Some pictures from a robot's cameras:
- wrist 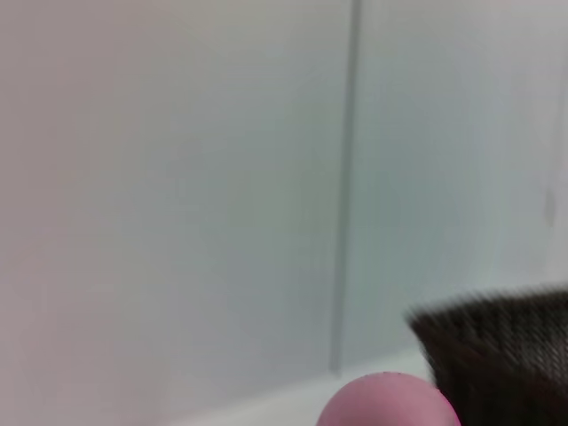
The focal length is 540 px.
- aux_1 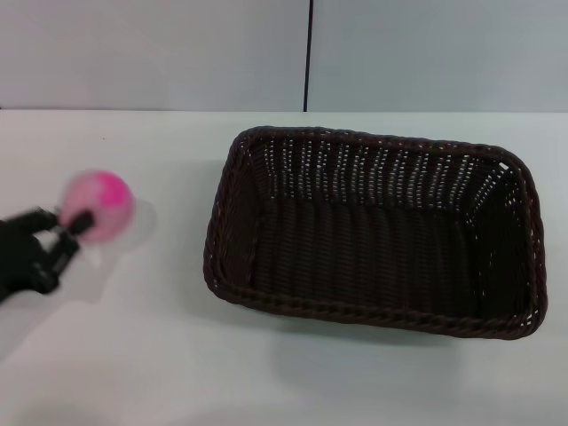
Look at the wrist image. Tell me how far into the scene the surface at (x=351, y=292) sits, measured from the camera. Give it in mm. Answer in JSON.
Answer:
{"answer_mm": 574}
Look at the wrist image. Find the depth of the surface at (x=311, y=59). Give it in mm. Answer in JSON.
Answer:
{"answer_mm": 486}
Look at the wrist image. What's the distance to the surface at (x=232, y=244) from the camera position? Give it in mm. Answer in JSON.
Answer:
{"answer_mm": 477}
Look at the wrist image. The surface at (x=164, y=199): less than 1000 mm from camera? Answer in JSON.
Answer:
{"answer": true}
